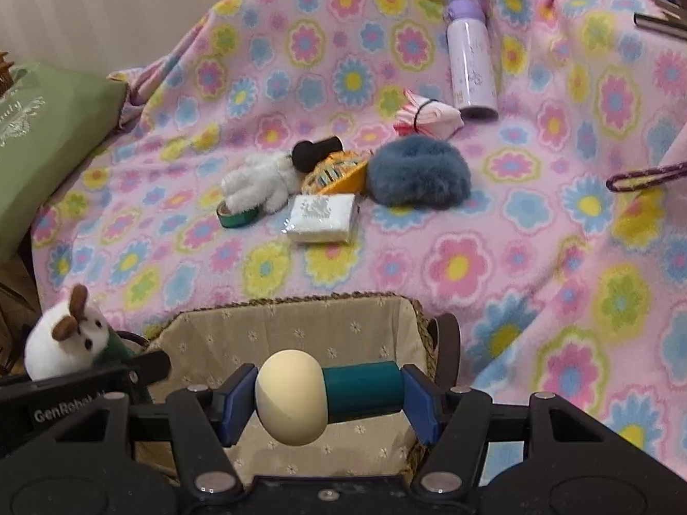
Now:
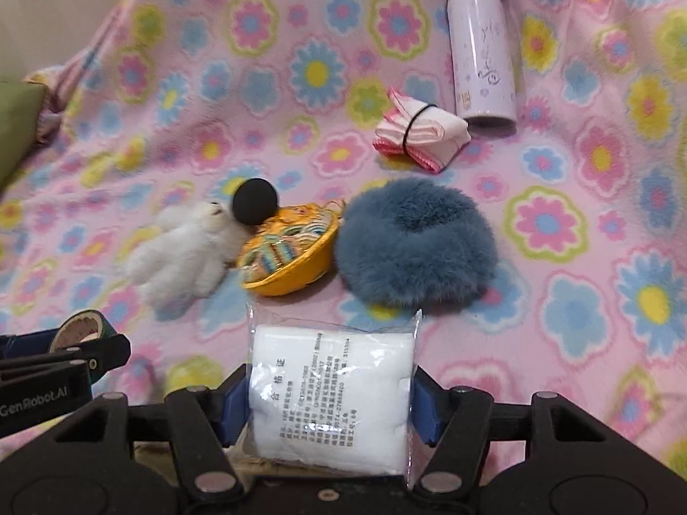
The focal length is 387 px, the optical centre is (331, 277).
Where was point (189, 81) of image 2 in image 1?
[256, 84]
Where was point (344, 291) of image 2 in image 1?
[373, 203]
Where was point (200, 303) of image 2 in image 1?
[269, 218]
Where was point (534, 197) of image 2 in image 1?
[505, 153]
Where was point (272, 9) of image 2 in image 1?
[320, 33]
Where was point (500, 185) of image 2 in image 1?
[481, 149]
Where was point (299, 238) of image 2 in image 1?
[343, 166]
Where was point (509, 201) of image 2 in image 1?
[487, 156]
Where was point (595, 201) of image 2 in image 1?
[549, 153]
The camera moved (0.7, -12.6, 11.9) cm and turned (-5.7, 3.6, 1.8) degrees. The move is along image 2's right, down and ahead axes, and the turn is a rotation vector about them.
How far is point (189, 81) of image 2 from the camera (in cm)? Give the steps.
Same point in image 1: (256, 84)
Lens distortion: too large to triangulate
Depth by eye ≈ 40.7 cm
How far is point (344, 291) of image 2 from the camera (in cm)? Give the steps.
Same point in image 1: (373, 203)
Lens distortion: small
With the camera's turn undone = (373, 203) rotated by (5.7, -3.6, -1.8) degrees = (346, 162)
Disparity in y = 162 − 291 = -129 px
Pixels from centre = 162 − 277 = -115 px
Depth = (focal length × move down − pixels from centre × move ahead) / disparity = (387 × (-12.6) − (-115) × 11.9) / (-129) = (-4876.2 − (-1368.5)) / (-129) = -3507.7 / (-129) = 27.2 cm
